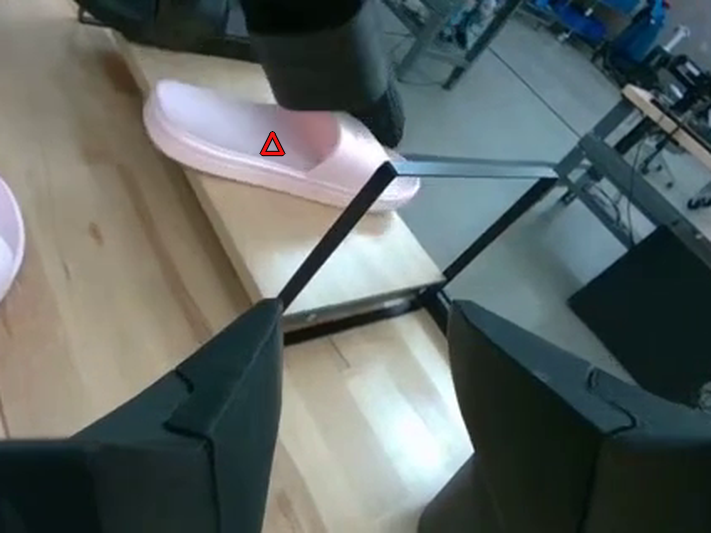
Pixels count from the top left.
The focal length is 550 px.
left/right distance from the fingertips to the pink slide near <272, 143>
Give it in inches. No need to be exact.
2 inches left.
